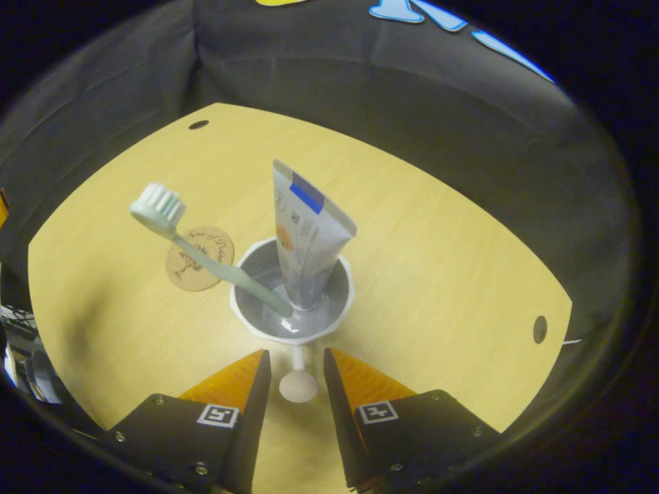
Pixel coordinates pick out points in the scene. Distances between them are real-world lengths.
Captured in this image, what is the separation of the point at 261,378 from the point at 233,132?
0.52 m

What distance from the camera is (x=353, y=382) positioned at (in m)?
0.10

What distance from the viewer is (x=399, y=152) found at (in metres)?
0.39

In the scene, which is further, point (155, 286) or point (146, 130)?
point (146, 130)

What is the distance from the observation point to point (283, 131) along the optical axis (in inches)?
16.38

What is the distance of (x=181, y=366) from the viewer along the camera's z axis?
17.3cm

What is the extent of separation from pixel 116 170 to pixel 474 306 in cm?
80.8

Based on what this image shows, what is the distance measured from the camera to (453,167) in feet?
1.11

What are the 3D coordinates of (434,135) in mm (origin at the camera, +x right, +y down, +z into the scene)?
(195, -222, 318)

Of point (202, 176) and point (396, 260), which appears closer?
point (396, 260)

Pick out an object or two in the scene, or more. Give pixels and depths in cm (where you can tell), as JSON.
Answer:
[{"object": "cup", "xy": [291, 300]}, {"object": "toothpaste", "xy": [306, 233]}, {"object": "toothbrush", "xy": [225, 272]}, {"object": "tabletop", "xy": [442, 276], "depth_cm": 25.9}]

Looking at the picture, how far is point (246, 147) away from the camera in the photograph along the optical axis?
37.8 centimetres

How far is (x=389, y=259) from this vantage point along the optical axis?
267mm

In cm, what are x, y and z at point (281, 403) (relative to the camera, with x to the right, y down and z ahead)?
(-4.1, 17.9, 16.8)

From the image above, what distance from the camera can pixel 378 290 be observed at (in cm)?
24.5

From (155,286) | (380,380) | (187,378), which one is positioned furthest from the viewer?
(155,286)

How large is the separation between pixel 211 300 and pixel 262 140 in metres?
0.36

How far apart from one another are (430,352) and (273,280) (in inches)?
7.65
